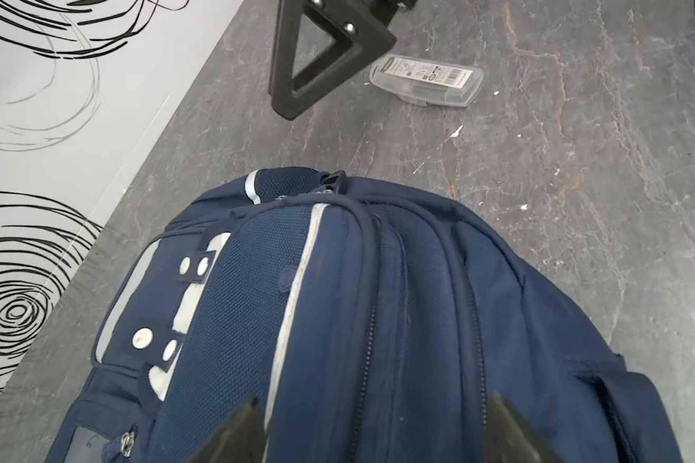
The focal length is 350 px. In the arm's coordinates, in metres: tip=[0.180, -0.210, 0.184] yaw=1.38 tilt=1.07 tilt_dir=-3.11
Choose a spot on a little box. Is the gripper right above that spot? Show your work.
Little box: pixel (425, 79)
Going straight down, the gripper lands at: (450, 428)
Error right in the picture: about -0.001 m
Error up in the picture: about 0.303 m
Picture right, in the arm's axes = (cos(yaw), sin(yaw)) = (cos(1.38), sin(1.38)) = (0.190, 0.982)
Picture up, in the arm's axes = (-sin(yaw), cos(yaw)) = (-0.982, 0.190)
Move = error right * picture right + error up * picture up = -0.001 * (0.190, 0.982) + 0.303 * (-0.982, 0.190) = (-0.298, 0.057) m
Target = tip + move = (0.180, -0.210) + (-0.298, 0.057) = (-0.118, -0.153) m
Distance to move = sqrt((-0.298)^2 + 0.057^2) = 0.303 m
Lined up (within 0.02 m)? 0.303 >= 0.02, so no
